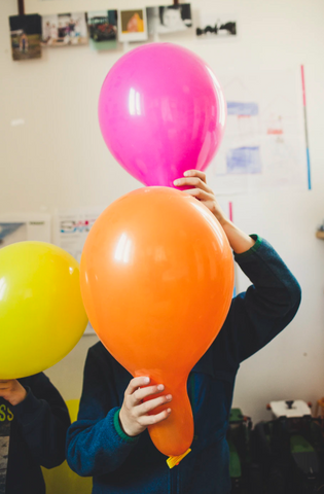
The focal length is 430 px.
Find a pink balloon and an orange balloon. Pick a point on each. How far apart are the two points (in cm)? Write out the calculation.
Pink balloon: pixel (162, 112), depth ≈ 65.2 cm
Orange balloon: pixel (158, 292), depth ≈ 52.2 cm
Offset across the image ≈ 25.7 cm
Depth offset = 65.2 - 52.2 = 13.0 cm
Distance = sqrt(offset across the image^2 + depth offset^2) = sqrt(25.7^2 + 13.0^2) = 28.8 cm
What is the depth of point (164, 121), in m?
0.653
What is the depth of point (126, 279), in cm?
52.6
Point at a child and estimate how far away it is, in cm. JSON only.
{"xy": [209, 383], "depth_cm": 79.7}
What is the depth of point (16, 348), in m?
0.666
